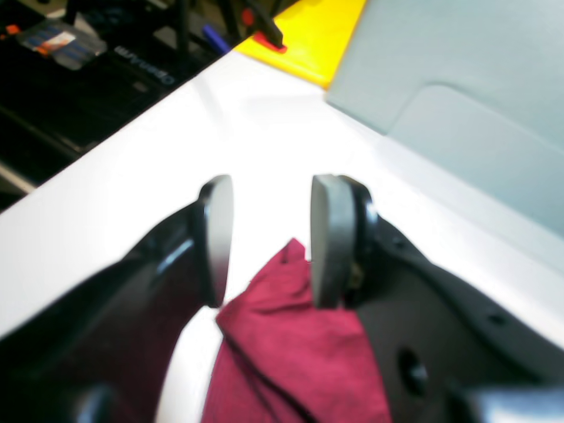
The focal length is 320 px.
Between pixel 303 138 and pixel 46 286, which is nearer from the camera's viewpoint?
pixel 46 286

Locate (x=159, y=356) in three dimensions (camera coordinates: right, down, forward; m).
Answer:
(-0.030, 0.035, 0.076)

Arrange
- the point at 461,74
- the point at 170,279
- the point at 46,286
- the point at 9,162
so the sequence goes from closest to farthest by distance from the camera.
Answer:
the point at 170,279 → the point at 46,286 → the point at 461,74 → the point at 9,162

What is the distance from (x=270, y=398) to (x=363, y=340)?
0.323 ft

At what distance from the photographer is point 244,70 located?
478 mm

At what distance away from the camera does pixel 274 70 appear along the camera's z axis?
496mm

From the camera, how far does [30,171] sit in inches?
26.08

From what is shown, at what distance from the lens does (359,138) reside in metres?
0.456

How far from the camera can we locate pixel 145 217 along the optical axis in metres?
0.313

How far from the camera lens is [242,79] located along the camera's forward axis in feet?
1.527

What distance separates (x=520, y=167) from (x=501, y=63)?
13.5cm

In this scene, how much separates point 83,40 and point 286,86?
57.5cm

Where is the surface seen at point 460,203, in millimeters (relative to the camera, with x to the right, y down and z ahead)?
(239, -11, 431)

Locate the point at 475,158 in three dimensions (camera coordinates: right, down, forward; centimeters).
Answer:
(25.1, -6.9, 41.9)

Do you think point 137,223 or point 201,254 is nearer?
point 201,254

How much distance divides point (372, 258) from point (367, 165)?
0.361 metres

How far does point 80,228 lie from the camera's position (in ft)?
0.955

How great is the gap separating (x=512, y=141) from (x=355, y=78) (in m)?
0.204

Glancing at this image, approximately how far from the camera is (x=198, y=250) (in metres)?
0.088

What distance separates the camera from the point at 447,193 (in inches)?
17.12

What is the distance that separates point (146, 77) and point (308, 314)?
0.707 metres

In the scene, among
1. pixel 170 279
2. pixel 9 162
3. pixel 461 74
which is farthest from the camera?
pixel 9 162

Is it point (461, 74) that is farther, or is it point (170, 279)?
point (461, 74)
